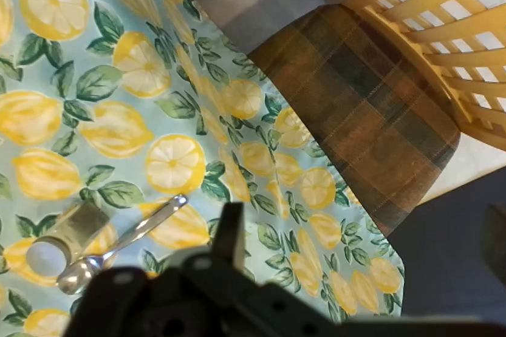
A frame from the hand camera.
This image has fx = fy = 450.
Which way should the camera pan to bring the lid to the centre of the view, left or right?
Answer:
left
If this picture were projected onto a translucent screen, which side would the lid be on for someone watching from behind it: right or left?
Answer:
right
